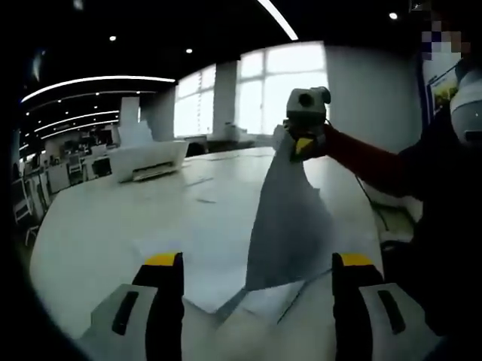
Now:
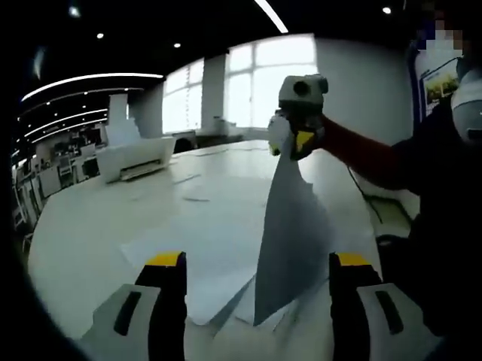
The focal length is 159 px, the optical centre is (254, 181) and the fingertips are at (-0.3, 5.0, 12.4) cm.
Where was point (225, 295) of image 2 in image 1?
[232, 287]
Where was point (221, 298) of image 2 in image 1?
[227, 291]
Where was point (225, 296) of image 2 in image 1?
[232, 289]
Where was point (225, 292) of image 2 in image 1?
[232, 285]
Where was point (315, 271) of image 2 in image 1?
[318, 268]
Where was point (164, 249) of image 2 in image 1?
[171, 247]
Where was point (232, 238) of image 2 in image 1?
[240, 238]
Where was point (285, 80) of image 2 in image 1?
[292, 93]
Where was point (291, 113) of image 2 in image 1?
[296, 122]
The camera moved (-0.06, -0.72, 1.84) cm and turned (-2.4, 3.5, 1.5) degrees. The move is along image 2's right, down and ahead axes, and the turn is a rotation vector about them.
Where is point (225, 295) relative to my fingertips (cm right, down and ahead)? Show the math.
Same point in image 1: (232, 287)
Lens distortion: too large to triangulate
Depth by eye ≈ 14.3 cm
Right of the camera ≈ -3.2 cm
Down from the camera ≈ 12.9 cm
Offset = (right, down, depth) - fingertips = (-3.2, 12.9, 14.3) - (-0.3, 5.0, 12.4) = (-2.9, 7.9, 1.9) cm
Would the fingertips close on that exact spot? no
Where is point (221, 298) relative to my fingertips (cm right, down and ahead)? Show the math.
Same point in image 1: (227, 291)
Lens distortion: too large to triangulate
Depth by eye ≈ 13.8 cm
Right of the camera ≈ -3.6 cm
Down from the camera ≈ 13.0 cm
Offset = (right, down, depth) - fingertips = (-3.6, 13.0, 13.8) - (-0.3, 5.0, 12.4) = (-3.3, 8.0, 1.4) cm
Would the fingertips close on that exact spot? no
